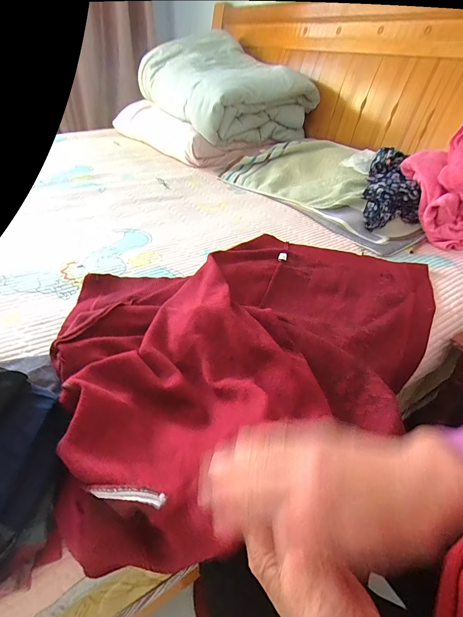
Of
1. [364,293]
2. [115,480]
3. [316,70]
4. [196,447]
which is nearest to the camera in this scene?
[115,480]

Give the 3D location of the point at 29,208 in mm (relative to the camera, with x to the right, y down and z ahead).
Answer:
(-539, -267, 878)

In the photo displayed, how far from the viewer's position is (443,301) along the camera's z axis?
23.11 inches

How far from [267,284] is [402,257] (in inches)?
12.85

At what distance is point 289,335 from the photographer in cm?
45.7

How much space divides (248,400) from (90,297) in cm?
36.3

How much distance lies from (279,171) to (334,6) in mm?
542

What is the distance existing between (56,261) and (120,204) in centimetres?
32.2

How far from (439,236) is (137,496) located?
803 millimetres

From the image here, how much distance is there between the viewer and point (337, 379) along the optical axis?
42.5 cm

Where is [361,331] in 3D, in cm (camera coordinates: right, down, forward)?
(19.6, 3.5, 49.7)

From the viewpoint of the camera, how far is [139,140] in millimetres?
1409

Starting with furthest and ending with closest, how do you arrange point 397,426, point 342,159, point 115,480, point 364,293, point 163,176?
point 163,176
point 342,159
point 364,293
point 397,426
point 115,480

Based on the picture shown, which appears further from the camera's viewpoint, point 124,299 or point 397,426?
point 124,299

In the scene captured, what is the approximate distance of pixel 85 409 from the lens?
32.0 centimetres

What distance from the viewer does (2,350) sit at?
0.476m

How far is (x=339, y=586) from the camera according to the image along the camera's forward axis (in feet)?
0.632

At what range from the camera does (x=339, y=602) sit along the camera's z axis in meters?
0.188

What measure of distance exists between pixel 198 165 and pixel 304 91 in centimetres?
46.0

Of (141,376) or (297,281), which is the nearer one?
(141,376)

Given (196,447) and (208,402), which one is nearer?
(196,447)

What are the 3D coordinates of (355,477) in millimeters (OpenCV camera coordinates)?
(77, 104, 204)

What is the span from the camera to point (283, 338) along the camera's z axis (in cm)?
45.2
